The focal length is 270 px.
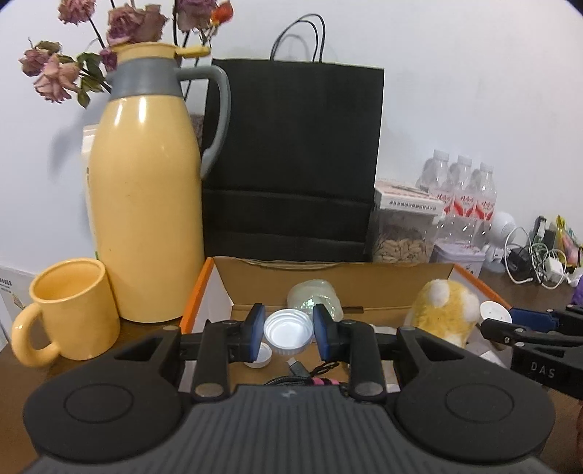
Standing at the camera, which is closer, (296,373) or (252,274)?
(296,373)

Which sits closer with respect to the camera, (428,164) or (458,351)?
(458,351)

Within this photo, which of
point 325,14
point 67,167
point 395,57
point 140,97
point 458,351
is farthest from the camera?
point 67,167

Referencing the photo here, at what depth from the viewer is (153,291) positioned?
0.866ft

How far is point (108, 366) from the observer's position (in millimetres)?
59

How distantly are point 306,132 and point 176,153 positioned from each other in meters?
0.184

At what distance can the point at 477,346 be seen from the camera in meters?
0.203

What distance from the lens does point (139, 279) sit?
0.833 ft

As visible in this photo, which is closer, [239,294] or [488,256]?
[239,294]

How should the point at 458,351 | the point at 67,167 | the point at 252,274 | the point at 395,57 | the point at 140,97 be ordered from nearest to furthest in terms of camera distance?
1. the point at 458,351
2. the point at 140,97
3. the point at 252,274
4. the point at 395,57
5. the point at 67,167

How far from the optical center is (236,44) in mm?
384

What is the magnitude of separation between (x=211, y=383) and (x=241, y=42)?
20.22 inches

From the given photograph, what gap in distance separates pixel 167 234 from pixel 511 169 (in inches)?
27.74

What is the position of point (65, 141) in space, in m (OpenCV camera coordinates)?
(-0.511, -0.233, 0.429)

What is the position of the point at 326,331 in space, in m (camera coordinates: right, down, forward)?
(0.015, 0.036, 0.106)

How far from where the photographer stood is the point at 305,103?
0.339 m

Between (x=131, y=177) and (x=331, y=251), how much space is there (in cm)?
29.1

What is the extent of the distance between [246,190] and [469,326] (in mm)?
324

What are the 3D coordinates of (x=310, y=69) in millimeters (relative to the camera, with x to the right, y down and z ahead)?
(29, -242, 322)

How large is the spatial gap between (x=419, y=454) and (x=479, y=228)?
1.882 ft

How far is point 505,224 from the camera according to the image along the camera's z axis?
44.7 cm

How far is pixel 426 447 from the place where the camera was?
3.7cm

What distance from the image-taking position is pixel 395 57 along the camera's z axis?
0.394 metres
